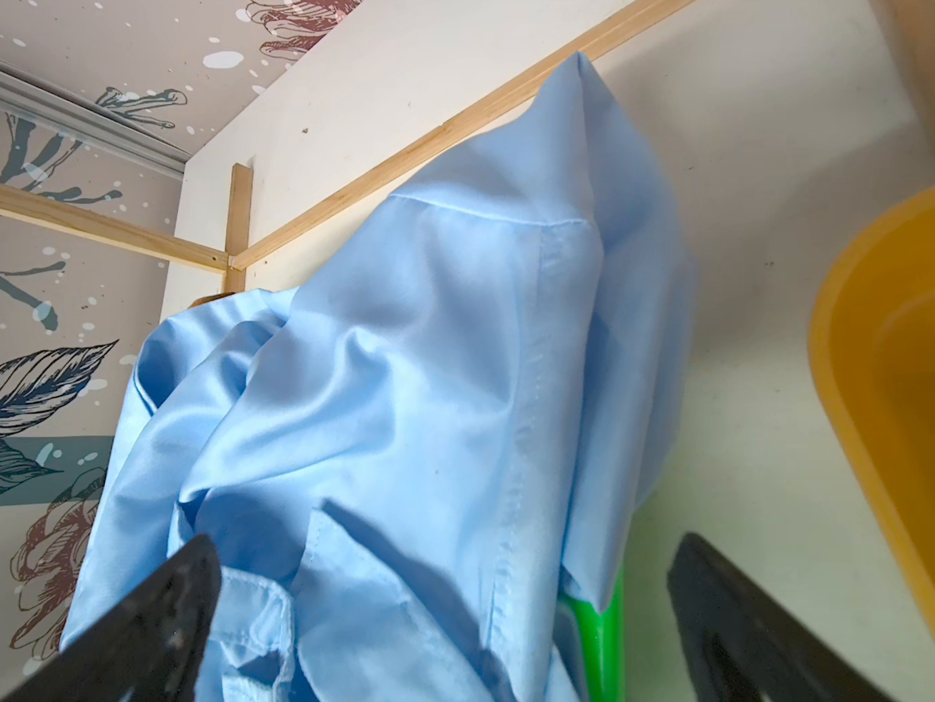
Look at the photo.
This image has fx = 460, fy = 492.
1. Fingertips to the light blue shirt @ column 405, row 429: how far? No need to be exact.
7 cm
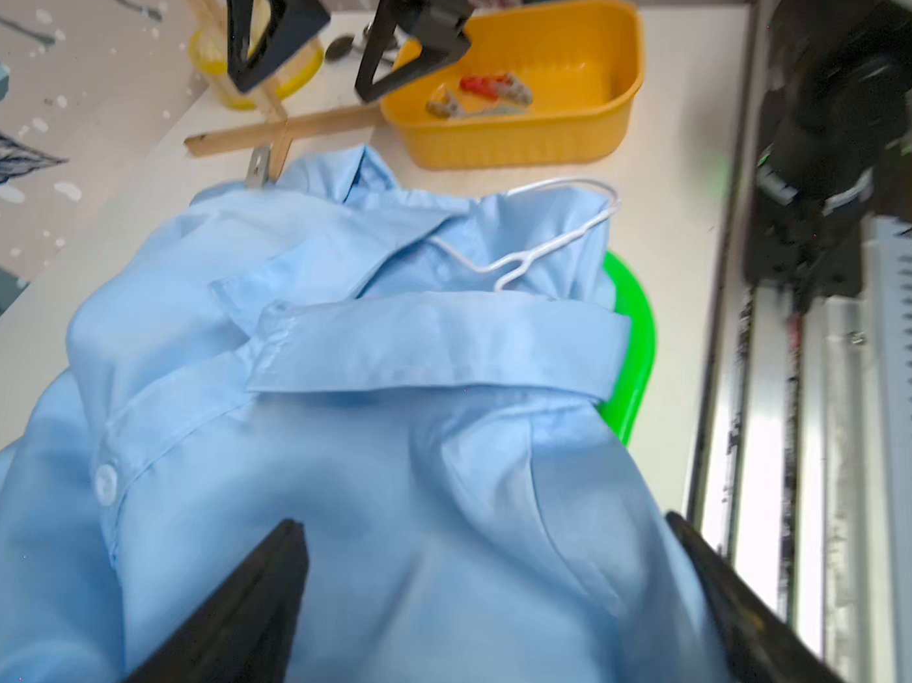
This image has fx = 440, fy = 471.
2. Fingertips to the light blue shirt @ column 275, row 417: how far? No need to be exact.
10 cm
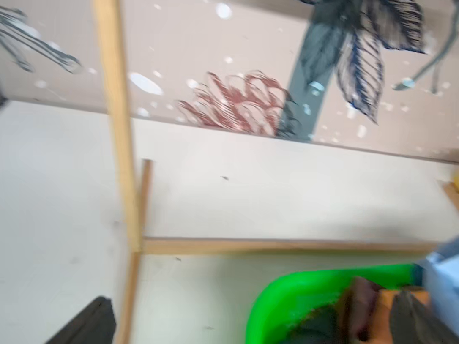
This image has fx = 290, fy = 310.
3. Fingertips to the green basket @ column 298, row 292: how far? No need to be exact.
23 cm
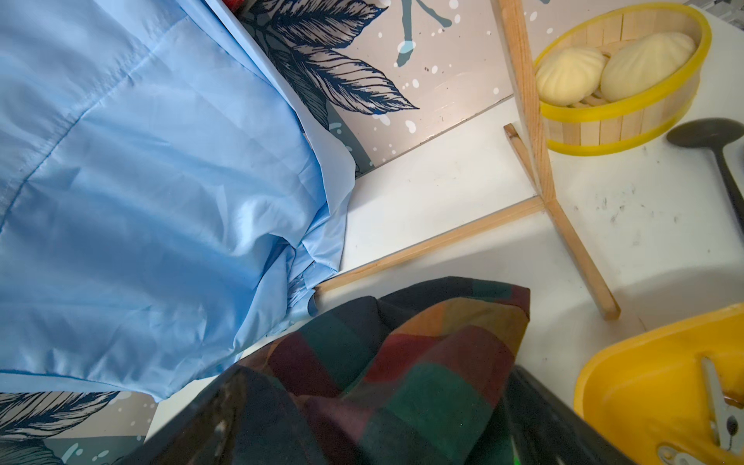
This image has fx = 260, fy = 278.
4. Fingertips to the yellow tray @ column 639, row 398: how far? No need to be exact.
26 cm
